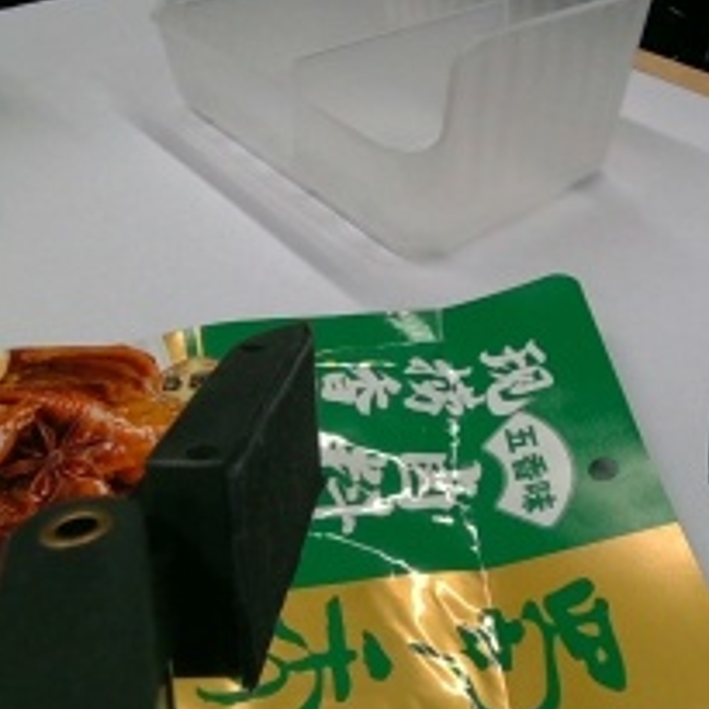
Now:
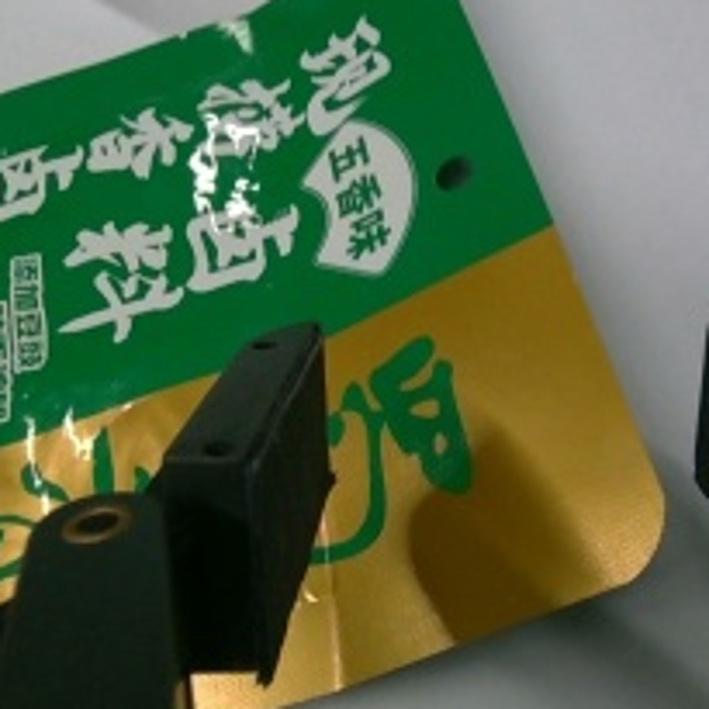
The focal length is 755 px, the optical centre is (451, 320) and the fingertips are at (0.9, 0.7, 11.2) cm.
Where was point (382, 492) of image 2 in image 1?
[556, 683]
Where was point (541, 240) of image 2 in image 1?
[670, 530]
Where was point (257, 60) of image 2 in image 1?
[446, 347]
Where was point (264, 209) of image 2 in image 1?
[453, 458]
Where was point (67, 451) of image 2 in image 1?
[306, 608]
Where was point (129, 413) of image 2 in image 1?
[356, 590]
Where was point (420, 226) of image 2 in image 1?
[578, 500]
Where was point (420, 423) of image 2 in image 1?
[585, 639]
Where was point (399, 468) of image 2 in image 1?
[569, 667]
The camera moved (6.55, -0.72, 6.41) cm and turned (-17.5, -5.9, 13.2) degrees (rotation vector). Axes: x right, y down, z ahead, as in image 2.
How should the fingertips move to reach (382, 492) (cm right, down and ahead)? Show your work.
Match in image 1: (556, 683)
Lens distortion: small
Without the rotation = (556, 683) rotated by (17.5, 5.9, -13.2) degrees = (674, 396)
Disparity in x = 674 − 382 = 292 px
Pixels from centre = 674 − 451 = 223 px
Depth = (focal length × move right − pixels from centre × move ahead) / disparity = (755 × 6.55 − 223 × 6.41) / 292 = (4945.25 − 1429.43) / 292 = 3515.82 / 292 = 12.0 cm
Right of the camera = (x − centre x) × depth / focal length = (382 − 451) × 12.0 / 755 = -1.1 cm
Down from the camera = (y − centre y) × depth / focal length = (492 − 320) × 12.0 / 755 = 2.7 cm
From the fingertips = (right, down, depth) − fingertips = (-1.1, 2.7, 12.0) − (0.9, 0.7, 11.2) = (-2.0, 2.0, 0.8) cm
Is that point where the fingertips would close? no
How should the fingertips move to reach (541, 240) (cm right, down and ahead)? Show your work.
Match in image 1: (670, 530)
Lens distortion: small
Without the rotation = (670, 530) rotated by (17.5, 5.9, -13.2) degrees = (766, 235)
Disparity in x = 766 − 541 = 225 px
Pixels from centre = 766 − 451 = 315 px
Depth = (focal length × move right − pixels from centre × move ahead) / disparity = (755 × 6.55 − 315 × 6.41) / 225 = (4945.25 − 2019.15) / 225 = 2926.1 / 225 = 13.0 cm
Right of the camera = (x − centre x) × depth / focal length = (541 − 451) × 13.0 / 755 = 1.5 cm
Down from the camera = (y − centre y) × depth / focal length = (240 − 320) × 13.0 / 755 = -1.4 cm
From the fingertips = (right, down, depth) − fingertips = (1.5, -1.4, 13.0) − (0.9, 0.7, 11.2) = (0.6, -2.1, 1.8) cm
Is that point where the fingertips would close? no
